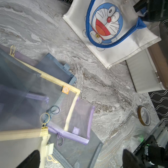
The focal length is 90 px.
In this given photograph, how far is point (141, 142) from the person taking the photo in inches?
17.22

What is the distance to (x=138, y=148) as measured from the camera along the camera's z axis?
408 millimetres

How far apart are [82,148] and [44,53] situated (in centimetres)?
29.6

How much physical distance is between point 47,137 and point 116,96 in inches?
12.38

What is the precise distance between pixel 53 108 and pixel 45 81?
0.074 metres

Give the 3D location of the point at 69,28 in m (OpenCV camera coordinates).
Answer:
(-0.056, -0.201, 0.351)

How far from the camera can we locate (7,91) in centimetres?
20.9

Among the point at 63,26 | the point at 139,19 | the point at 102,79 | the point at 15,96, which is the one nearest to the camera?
the point at 15,96

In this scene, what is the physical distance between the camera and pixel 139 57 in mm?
442

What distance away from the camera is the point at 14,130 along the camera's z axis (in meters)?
0.202

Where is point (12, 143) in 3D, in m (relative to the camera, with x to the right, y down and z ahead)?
(-0.149, 0.117, 0.198)

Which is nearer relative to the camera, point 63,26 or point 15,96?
point 15,96

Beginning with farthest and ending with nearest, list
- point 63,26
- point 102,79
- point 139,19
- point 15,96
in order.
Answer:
point 102,79, point 63,26, point 139,19, point 15,96

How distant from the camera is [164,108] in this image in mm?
573

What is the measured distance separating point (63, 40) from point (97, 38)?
13.2 cm

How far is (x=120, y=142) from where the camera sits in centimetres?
38.4

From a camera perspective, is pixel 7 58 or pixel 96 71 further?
pixel 96 71

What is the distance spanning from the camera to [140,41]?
12.15 inches

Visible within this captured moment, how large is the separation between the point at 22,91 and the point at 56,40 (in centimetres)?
19.1

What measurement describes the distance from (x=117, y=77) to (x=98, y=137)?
0.875 feet

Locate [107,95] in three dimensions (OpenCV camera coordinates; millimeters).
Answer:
(102, 46, 406)

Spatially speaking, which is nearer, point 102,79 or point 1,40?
point 1,40

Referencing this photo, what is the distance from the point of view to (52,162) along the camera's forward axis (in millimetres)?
241
